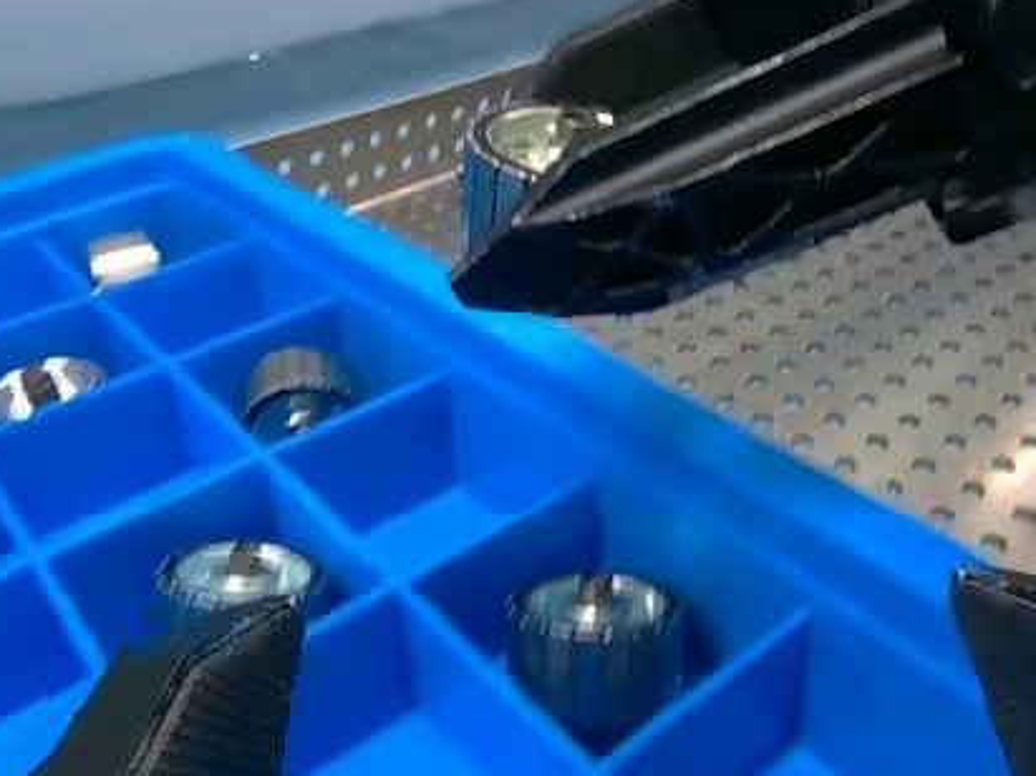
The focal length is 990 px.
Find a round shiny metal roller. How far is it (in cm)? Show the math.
Position in the image: (596, 638)
Edge pixels: (510, 661), (684, 661)
Span in pixels = 684 - 510 = 174 px
Physical span ≈ 3.4 cm
Distance = focal length * physical span / span in pixels = 990 * 3.4 / 174 = 19.3 cm
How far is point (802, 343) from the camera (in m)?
0.342
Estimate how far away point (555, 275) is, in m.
0.141
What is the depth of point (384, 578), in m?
0.197
